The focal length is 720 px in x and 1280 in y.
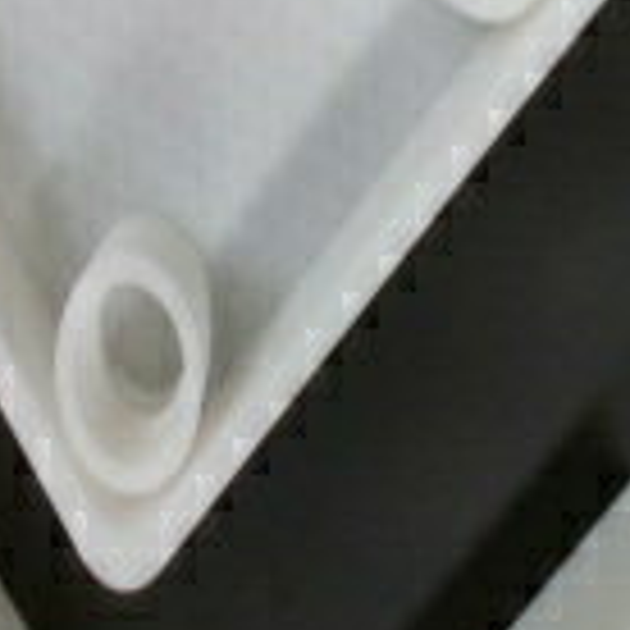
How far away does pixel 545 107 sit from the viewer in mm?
189

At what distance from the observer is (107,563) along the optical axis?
0.586ft

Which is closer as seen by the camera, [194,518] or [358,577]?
[194,518]

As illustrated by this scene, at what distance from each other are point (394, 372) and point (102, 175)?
83 mm

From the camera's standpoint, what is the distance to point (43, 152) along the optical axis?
18.3 cm

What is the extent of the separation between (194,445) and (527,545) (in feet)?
0.32

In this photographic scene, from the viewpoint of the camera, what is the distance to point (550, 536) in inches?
8.20

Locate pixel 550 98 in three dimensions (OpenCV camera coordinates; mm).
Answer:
(61, -32, 189)

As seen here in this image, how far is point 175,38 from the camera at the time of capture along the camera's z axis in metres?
0.18

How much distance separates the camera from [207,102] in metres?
0.18

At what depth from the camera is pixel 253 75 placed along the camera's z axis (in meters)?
0.18

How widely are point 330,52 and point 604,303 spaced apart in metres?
0.09

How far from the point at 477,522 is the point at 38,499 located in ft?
0.40

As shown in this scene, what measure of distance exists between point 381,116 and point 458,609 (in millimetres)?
85

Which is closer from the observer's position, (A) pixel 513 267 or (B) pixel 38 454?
(B) pixel 38 454

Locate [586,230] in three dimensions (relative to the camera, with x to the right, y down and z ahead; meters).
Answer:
(0.073, -0.013, 0.195)

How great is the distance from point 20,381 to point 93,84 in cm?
4.5

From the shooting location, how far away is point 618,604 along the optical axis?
18.7cm

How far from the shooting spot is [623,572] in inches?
7.45

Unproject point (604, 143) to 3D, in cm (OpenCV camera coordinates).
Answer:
(7.7, -2.5, 19.1)
